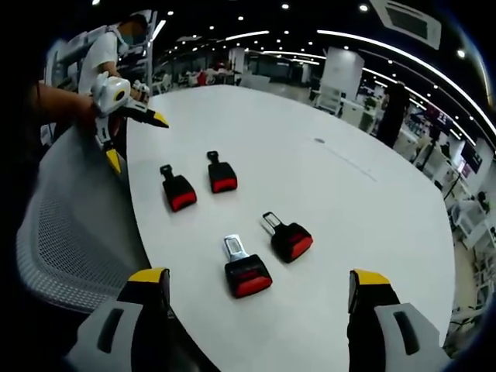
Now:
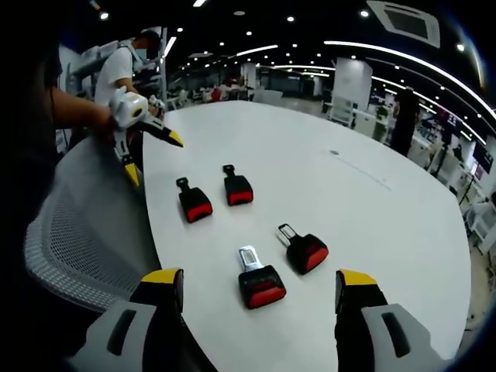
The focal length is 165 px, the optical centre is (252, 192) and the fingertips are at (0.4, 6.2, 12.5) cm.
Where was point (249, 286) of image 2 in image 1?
[235, 275]
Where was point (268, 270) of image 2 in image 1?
[253, 259]
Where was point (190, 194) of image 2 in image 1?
[174, 182]
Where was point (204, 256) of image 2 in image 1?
[189, 246]
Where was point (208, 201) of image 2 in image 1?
[192, 189]
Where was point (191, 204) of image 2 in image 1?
[175, 192]
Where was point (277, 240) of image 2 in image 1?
[262, 229]
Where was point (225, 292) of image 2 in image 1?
[212, 282]
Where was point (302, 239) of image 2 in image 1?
[287, 227]
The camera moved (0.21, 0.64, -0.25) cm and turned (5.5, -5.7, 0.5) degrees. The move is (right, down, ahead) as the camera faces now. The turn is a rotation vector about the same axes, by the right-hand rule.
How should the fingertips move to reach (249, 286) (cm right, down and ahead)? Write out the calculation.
Match in image 1: (235, 275)
Lens distortion: too large to triangulate
Estimated depth ≈ 17.4 cm
Right of the camera ≈ -0.4 cm
Down from the camera ≈ 11.2 cm
From the fingertips = (right, down, depth) − fingertips = (-0.4, 11.2, 17.4) − (0.4, 6.2, 12.5) = (-0.8, 5.0, 4.9) cm
Is that point where the fingertips would close? no
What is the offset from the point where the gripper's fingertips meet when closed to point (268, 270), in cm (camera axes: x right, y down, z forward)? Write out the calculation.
Match in image 1: (253, 259)
Lens distortion: small
Without the rotation = (253, 259) rotated by (-5.5, 5.7, -0.5) degrees = (271, 279)
Shift in y = 279 − 270 = 9 px, too small to triangulate
Estimated depth ≈ 19.2 cm
Right of the camera ≈ 2.0 cm
Down from the camera ≈ 9.9 cm
From the fingertips = (right, down, depth) − fingertips = (2.0, 9.9, 19.2) − (0.4, 6.2, 12.5) = (1.6, 3.7, 6.7) cm
Is that point where the fingertips would close? no
